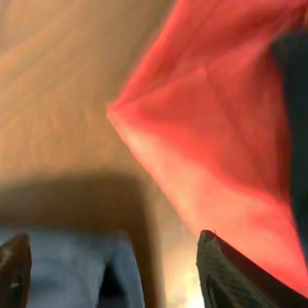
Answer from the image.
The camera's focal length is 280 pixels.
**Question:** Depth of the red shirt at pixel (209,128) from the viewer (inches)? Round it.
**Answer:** around 5 inches

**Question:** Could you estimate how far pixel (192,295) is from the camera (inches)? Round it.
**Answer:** around 6 inches

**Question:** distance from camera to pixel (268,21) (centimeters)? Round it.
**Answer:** around 13 centimeters

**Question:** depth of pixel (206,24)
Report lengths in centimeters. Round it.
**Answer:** around 14 centimeters

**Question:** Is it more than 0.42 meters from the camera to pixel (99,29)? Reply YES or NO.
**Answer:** NO

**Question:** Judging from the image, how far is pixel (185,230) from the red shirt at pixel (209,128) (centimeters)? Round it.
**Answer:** around 6 centimeters

